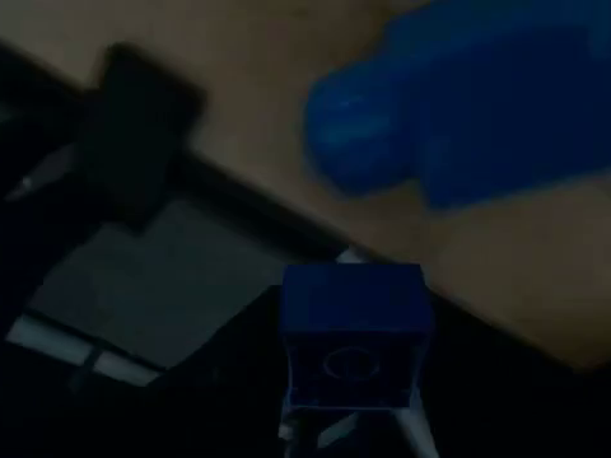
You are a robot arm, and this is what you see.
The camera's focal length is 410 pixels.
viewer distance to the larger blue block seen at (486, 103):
67 mm
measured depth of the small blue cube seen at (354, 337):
81 mm
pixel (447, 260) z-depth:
130 mm
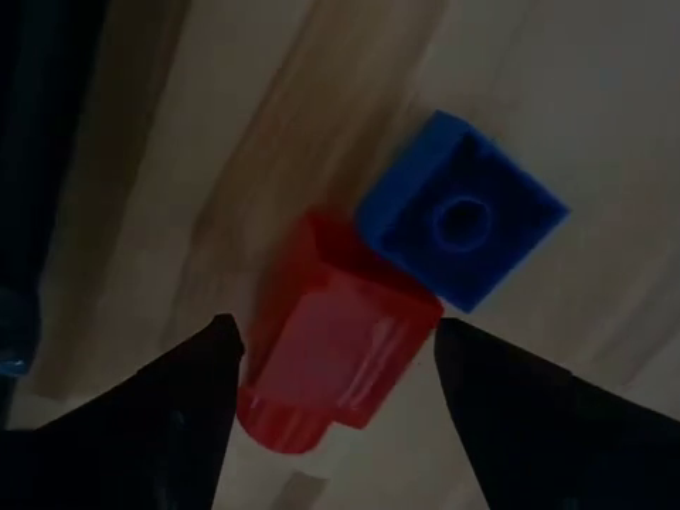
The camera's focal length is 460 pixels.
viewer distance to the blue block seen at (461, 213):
99 mm
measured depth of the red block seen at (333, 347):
95 mm
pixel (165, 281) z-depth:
120 mm
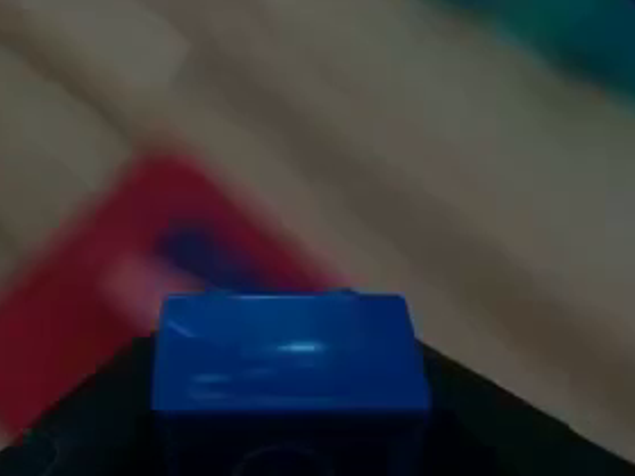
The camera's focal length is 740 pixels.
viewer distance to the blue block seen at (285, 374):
83 mm
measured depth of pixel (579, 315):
344 mm
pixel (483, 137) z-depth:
367 mm
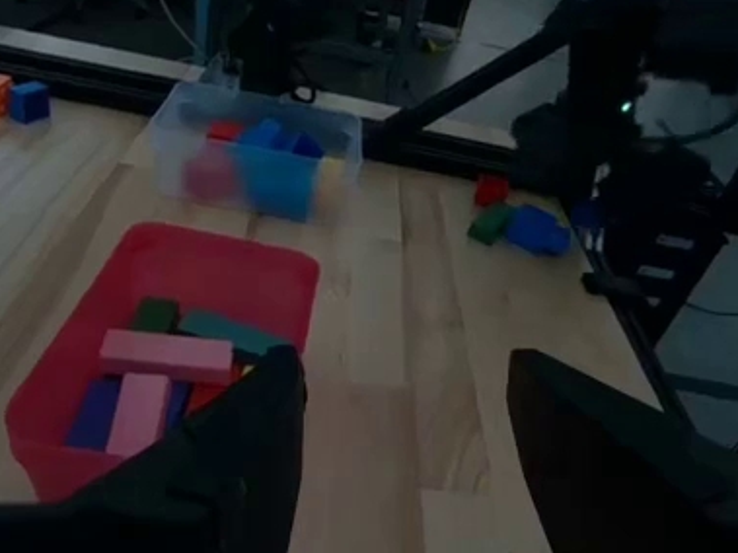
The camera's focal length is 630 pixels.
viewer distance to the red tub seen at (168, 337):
381 mm
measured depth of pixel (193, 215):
552 mm
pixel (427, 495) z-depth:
369 mm
